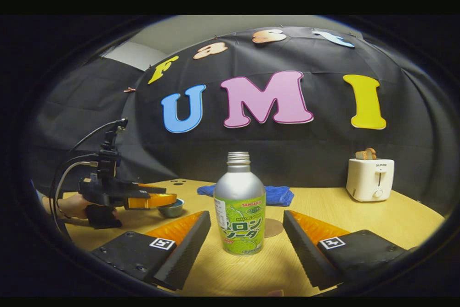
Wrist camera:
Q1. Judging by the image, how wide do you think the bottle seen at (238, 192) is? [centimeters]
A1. About 6.7 cm

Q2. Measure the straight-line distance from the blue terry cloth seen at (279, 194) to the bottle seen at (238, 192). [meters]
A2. About 0.311 m

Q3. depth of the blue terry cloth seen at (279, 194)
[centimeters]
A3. About 44.4 cm

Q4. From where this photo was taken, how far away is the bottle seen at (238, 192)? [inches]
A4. About 6.5 in

